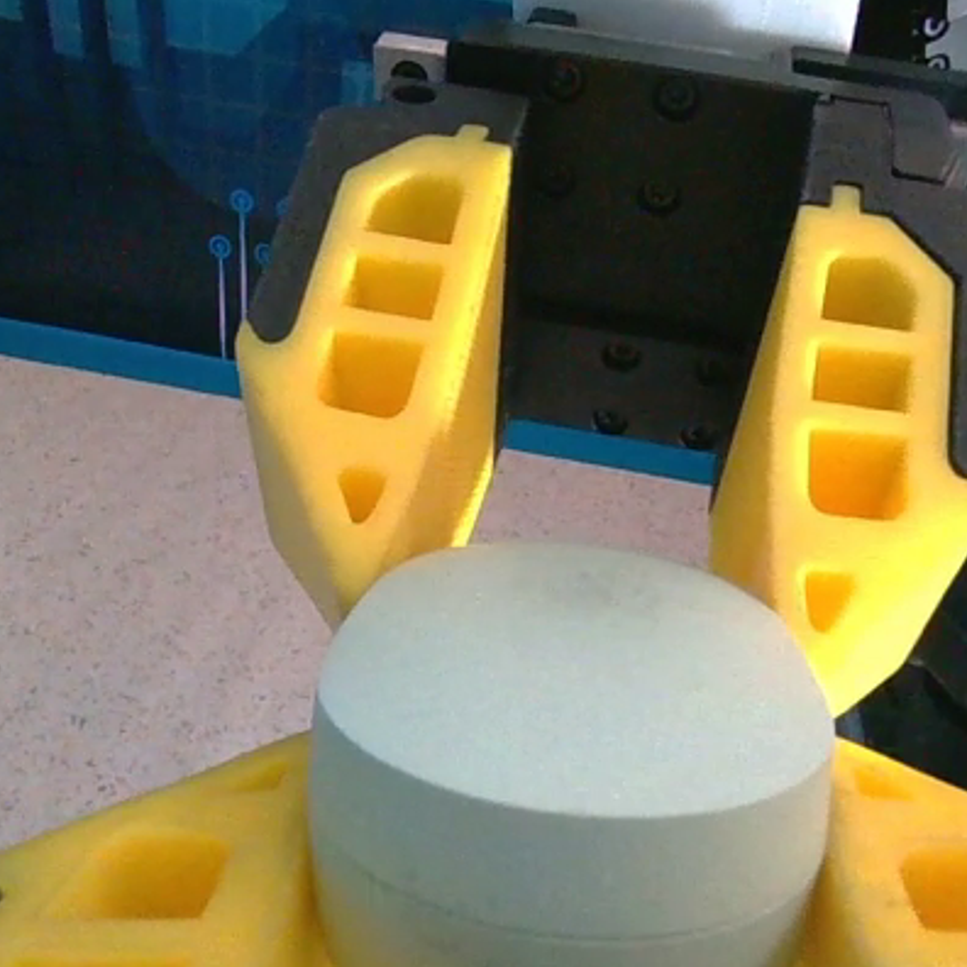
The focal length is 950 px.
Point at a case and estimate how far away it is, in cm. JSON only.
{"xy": [565, 804], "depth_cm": 5.6}
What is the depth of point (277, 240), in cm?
11.1
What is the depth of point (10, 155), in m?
0.719
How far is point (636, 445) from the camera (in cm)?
75.6
